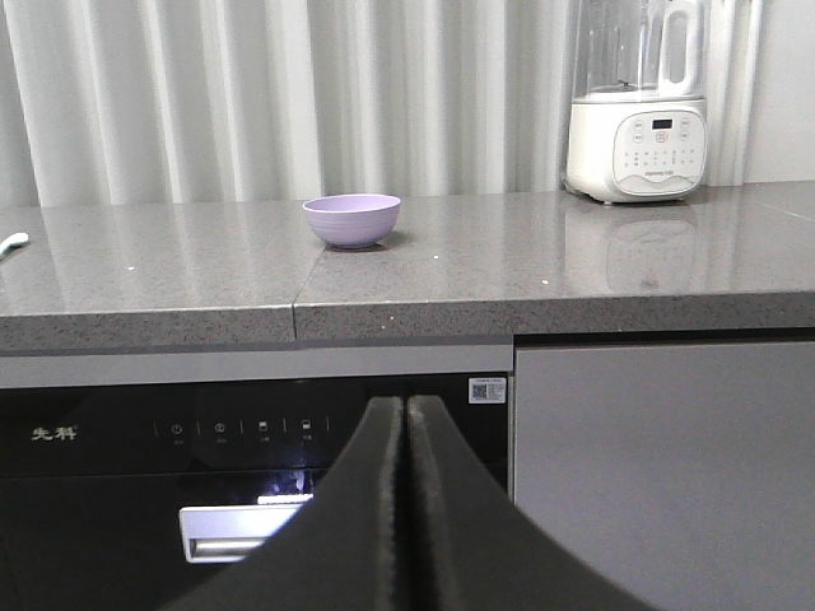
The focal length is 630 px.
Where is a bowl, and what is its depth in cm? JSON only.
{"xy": [352, 222], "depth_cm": 80.0}
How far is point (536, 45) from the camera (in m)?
1.181
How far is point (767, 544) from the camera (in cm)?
71.8
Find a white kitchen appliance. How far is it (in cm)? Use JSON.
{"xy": [638, 127], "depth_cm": 98.4}
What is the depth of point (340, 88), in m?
1.217
